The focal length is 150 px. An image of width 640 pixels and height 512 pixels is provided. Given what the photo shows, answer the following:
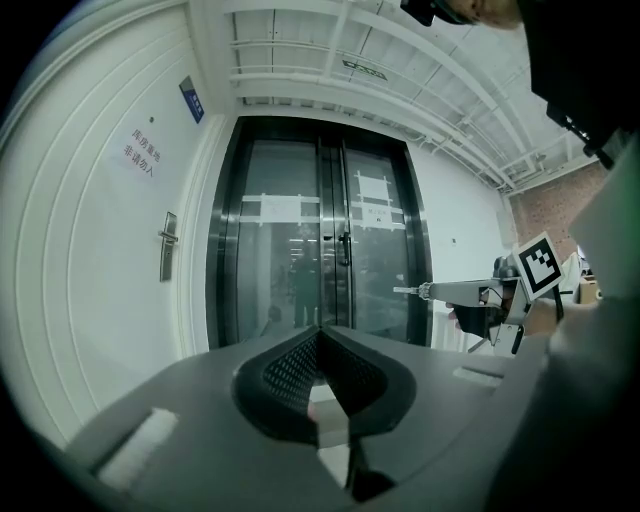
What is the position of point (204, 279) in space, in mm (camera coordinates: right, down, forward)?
(-745, 160, 840)

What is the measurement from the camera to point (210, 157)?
730 millimetres

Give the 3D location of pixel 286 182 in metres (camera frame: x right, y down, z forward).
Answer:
(-0.266, -0.599, 1.157)

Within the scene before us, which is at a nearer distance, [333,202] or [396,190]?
[333,202]

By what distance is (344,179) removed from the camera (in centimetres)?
118.6

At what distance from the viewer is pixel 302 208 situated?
3.784 ft

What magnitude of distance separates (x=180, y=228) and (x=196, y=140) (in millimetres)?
527

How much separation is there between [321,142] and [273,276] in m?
1.292

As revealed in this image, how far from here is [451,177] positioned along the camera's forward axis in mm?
1423

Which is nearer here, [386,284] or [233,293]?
[233,293]

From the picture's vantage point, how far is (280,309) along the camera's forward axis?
103.8cm

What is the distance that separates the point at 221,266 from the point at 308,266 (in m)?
0.629

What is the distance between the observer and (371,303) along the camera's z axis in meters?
1.140

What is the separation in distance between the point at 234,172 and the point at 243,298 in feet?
3.249

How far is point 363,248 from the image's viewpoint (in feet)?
3.897

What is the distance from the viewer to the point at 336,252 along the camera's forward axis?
1131 millimetres

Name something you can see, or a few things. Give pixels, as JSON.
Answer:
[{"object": "small metal key", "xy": [407, 291]}, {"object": "lock plate", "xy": [167, 247]}]
